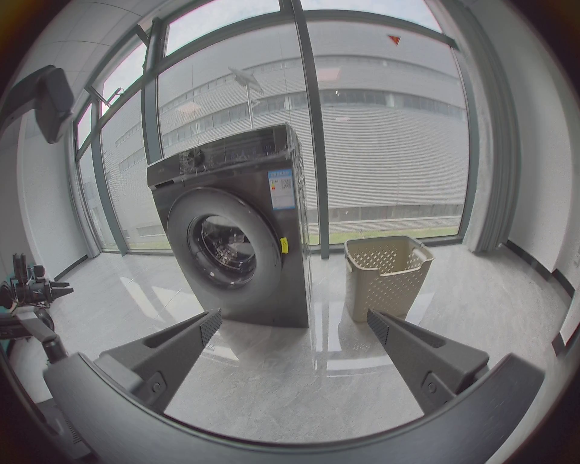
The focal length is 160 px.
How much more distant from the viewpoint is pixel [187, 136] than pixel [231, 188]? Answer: 0.645 meters
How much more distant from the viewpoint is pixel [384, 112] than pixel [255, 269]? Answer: 0.258 meters
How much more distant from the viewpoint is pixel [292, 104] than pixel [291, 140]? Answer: 0.560 meters
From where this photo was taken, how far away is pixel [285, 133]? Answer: 0.367 meters
